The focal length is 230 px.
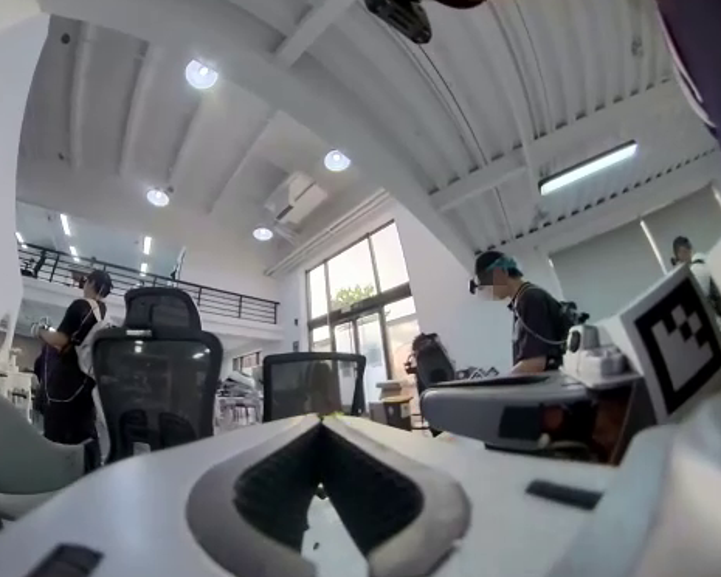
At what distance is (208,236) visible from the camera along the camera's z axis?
17.531ft

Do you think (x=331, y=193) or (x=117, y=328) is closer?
(x=117, y=328)

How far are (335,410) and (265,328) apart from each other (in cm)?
595.0

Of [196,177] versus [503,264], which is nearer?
[503,264]

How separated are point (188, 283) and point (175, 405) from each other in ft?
18.135

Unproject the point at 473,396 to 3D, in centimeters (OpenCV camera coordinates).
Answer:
(6.4, 5.8, 11.8)

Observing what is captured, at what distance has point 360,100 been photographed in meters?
1.381

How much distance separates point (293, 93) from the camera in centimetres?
107.7

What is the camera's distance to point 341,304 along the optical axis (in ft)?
18.883

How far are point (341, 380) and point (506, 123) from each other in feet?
7.550

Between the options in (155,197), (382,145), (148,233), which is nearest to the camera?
(382,145)

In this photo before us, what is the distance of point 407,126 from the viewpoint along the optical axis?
1.621 metres

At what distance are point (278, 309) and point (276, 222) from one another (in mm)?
2681

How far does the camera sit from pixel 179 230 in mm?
4723

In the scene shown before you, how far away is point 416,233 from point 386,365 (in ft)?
8.905

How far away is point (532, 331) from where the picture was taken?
0.893 metres

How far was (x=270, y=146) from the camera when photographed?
14.036 ft

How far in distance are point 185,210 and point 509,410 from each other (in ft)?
22.538

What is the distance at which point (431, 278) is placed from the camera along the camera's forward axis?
166.05 inches

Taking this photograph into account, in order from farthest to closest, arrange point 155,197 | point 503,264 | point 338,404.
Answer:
1. point 155,197
2. point 503,264
3. point 338,404

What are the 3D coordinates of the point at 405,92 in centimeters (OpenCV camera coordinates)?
(34.8, -134.2, 136.3)

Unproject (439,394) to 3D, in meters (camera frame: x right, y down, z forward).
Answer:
(0.049, 0.063, 0.133)

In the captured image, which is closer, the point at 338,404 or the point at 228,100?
the point at 338,404
